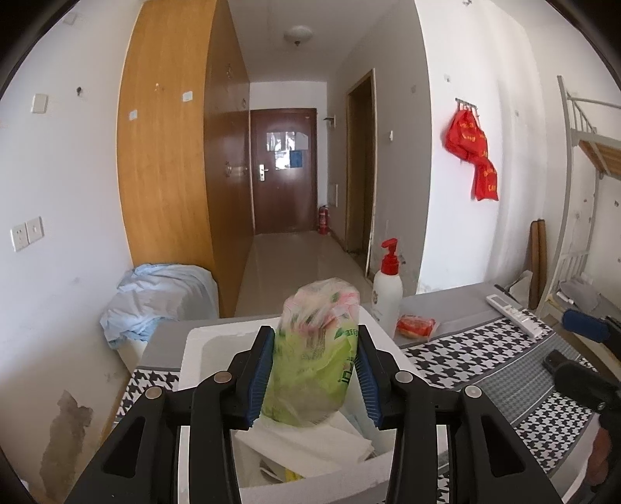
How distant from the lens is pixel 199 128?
39.57 inches

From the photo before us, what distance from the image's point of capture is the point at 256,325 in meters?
0.220

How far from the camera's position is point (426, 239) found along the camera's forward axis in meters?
1.356

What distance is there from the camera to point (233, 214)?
2004 millimetres

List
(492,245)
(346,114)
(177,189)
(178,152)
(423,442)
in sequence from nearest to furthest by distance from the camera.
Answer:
(423,442) → (178,152) → (177,189) → (492,245) → (346,114)

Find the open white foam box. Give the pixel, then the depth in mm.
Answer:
[190, 349], 181 mm

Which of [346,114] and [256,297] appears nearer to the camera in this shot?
[256,297]

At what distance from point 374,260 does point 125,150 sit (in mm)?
2162

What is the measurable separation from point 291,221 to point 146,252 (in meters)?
2.774

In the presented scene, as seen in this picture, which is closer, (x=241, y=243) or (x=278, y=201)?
(x=241, y=243)

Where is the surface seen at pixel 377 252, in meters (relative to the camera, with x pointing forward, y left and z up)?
(2.107, -0.591, 0.159)

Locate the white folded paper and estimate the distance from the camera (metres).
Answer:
[306,446], 0.166 metres

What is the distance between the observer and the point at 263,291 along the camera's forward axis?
6.968 feet

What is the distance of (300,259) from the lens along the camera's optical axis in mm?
2822

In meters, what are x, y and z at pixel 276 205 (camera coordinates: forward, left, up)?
(3.677, 0.560, 1.025)

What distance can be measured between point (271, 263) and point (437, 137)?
83.85 inches

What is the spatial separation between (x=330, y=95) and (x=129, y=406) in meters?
3.925

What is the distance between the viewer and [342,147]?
2.739 meters

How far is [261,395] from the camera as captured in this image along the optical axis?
8.3cm
